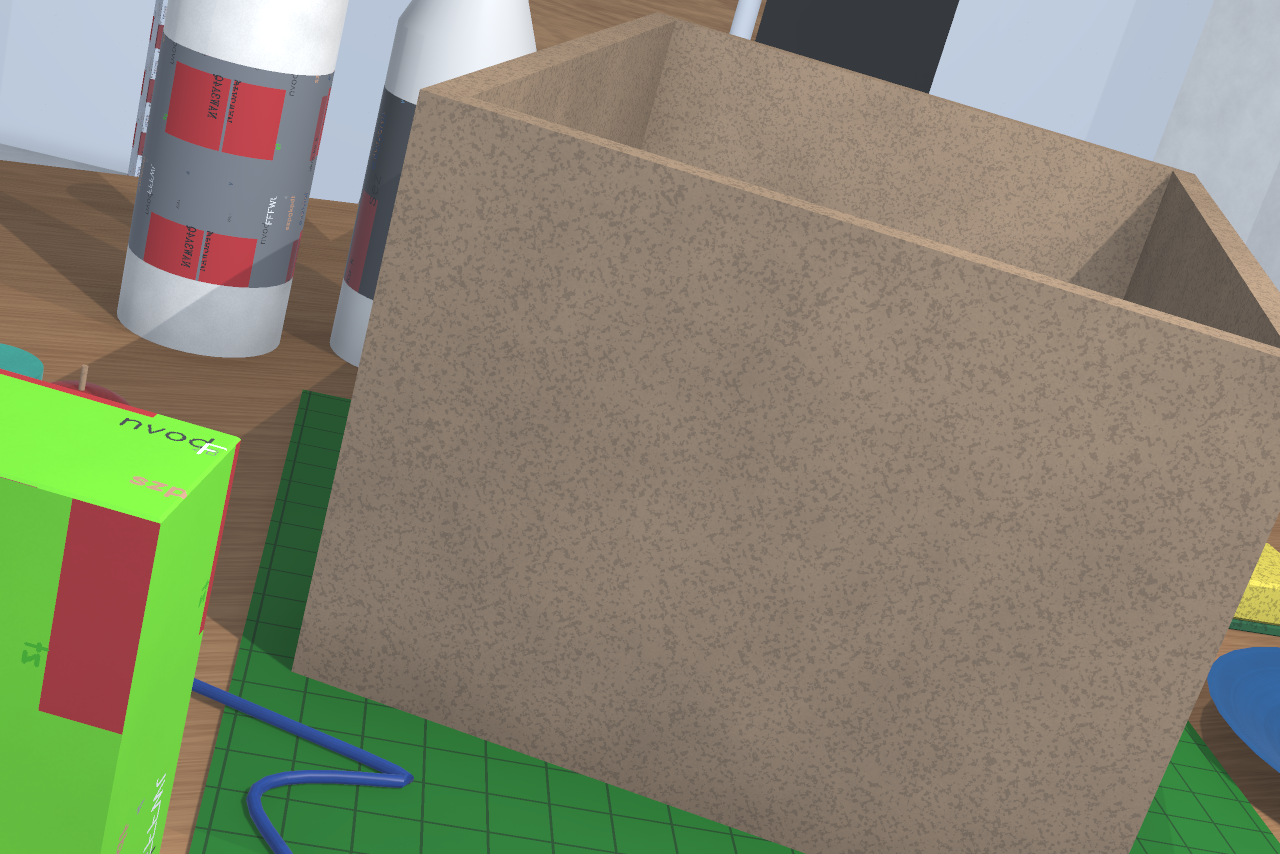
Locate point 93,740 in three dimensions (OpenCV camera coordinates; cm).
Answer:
(-12.5, 7.2, 38.0)

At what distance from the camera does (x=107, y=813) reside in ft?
1.267

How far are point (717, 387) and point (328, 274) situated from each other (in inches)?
22.30

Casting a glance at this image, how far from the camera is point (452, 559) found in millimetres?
585

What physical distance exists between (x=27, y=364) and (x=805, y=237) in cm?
23.8

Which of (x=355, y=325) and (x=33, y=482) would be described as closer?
(x=33, y=482)

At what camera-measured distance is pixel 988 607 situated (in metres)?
0.550

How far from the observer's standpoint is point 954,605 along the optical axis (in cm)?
55.2

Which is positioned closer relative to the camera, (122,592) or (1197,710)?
(122,592)

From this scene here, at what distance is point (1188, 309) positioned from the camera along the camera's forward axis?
27.71 inches

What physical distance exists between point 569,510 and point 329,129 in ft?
9.624

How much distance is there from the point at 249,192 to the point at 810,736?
0.439m

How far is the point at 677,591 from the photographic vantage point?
1.874ft

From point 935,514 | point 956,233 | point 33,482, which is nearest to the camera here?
point 33,482

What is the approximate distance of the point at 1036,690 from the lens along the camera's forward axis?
1.822 feet

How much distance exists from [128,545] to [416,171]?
216 millimetres

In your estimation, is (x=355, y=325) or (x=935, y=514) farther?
(x=355, y=325)

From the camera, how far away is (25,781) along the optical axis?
38.5 cm

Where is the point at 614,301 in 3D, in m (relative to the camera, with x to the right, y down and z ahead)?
(-0.008, -0.041, 0.545)

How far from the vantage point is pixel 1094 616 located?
54.4cm

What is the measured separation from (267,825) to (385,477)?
126 millimetres

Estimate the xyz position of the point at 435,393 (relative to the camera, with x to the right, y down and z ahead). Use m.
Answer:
(-0.070, -0.011, 0.567)

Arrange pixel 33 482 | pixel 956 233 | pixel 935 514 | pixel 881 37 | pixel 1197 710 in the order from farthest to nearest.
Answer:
pixel 881 37, pixel 956 233, pixel 1197 710, pixel 935 514, pixel 33 482
